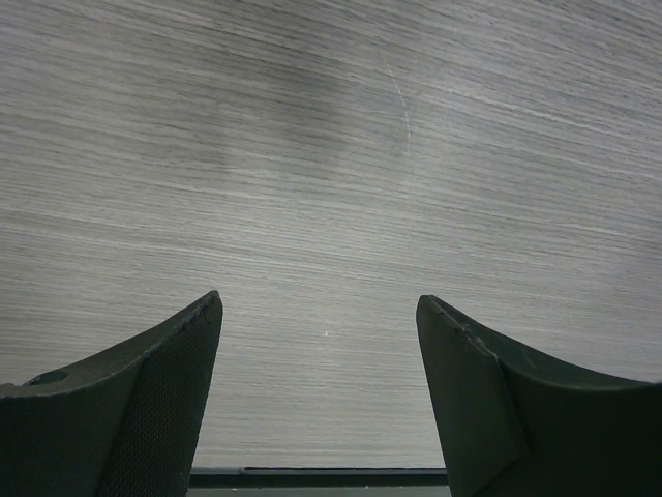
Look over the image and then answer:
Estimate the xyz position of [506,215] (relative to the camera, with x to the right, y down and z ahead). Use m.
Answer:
(0.093, -0.019, 0.217)

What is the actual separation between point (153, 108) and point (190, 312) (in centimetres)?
9.0

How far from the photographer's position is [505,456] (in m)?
0.08

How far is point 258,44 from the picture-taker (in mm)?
152

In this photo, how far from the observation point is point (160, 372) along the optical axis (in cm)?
9.2

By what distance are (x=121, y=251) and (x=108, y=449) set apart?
0.491 feet

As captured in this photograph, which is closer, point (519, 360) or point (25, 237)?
point (519, 360)

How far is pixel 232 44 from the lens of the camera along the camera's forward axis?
0.15 meters

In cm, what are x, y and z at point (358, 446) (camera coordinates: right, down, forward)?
(2.3, 16.9, 34.9)

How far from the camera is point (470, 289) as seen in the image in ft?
0.81

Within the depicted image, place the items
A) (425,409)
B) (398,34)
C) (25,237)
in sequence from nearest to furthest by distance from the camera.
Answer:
(398,34), (25,237), (425,409)

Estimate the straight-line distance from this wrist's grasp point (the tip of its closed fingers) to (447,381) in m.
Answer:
0.05

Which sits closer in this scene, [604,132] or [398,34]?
[398,34]

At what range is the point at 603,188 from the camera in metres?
0.21

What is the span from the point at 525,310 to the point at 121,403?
0.26 m

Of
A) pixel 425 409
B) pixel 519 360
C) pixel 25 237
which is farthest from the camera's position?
pixel 425 409

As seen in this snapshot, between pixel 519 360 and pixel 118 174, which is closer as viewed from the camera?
pixel 519 360

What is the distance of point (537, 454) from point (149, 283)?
0.20m

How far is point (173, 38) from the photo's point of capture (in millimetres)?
148

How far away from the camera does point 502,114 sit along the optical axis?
182 millimetres

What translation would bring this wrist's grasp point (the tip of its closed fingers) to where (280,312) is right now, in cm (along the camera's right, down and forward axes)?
(-2.7, 1.8, 9.0)

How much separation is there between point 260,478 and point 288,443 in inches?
2.95

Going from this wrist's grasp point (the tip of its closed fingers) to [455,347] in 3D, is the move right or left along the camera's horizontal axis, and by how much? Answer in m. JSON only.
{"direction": "right", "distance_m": 0.036}

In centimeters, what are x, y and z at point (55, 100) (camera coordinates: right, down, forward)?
(-10.7, -5.8, 15.5)

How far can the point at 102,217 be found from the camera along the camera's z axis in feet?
0.61

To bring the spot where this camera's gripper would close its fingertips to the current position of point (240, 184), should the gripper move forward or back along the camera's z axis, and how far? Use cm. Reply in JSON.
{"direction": "forward", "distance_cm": 3.7}

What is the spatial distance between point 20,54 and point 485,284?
24.7 cm
